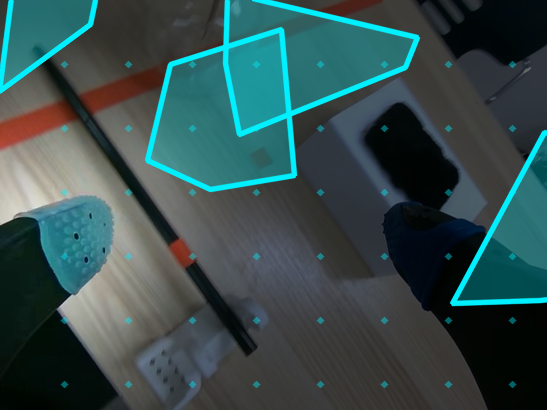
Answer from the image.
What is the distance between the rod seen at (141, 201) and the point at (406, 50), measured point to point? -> 0.421 m
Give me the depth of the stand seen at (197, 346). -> 0.237 m
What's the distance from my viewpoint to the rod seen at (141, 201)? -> 0.259 m
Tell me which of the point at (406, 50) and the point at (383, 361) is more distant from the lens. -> The point at (406, 50)
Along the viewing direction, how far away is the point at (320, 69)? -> 0.396 m
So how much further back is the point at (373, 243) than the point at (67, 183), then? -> 0.066 m
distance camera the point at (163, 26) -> 0.305 m
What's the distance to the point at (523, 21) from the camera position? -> 0.779 m
